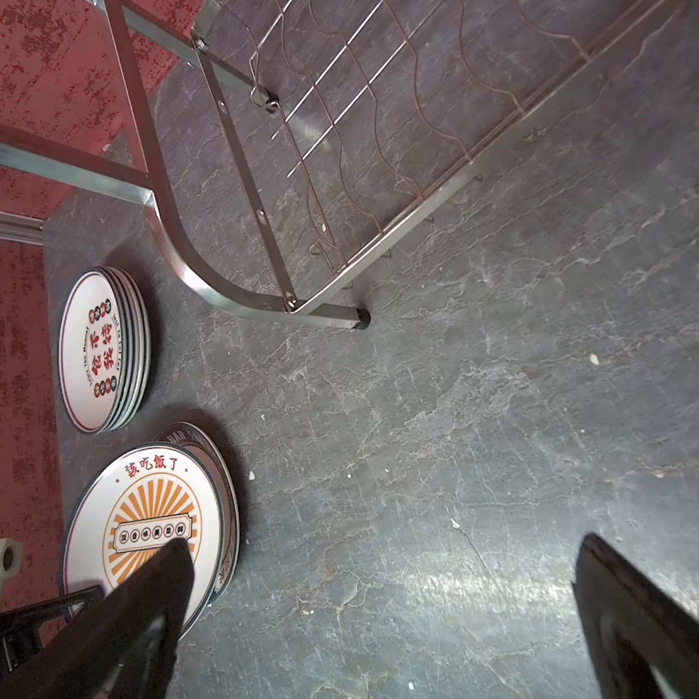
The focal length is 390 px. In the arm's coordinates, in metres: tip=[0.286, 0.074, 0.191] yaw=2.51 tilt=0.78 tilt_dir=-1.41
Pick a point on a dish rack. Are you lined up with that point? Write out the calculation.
Dish rack: pixel (386, 35)
Where the gripper would land if lowered vertically: (547, 445)
Offset right in the picture ≈ -0.114 m
Offset up in the picture ≈ 0.292 m
Picture right, in the arm's axes = (cos(yaw), sin(yaw)) = (cos(2.51), sin(2.51)) = (-0.807, 0.590)
Picture up, in the arm's axes = (-sin(yaw), cos(yaw)) = (-0.590, -0.807)
Move = offset right × picture right + offset up × picture up = -0.114 × (-0.807, 0.590) + 0.292 × (-0.590, -0.807) = (-0.080, -0.303) m
Target = tip + move = (0.286, 0.074) + (-0.080, -0.303) = (0.206, -0.229) m
Distance to move = √((-0.080)² + (-0.303)²) = 0.313 m
Lined up (within 0.02 m)? 0.313 ≥ 0.02, so no
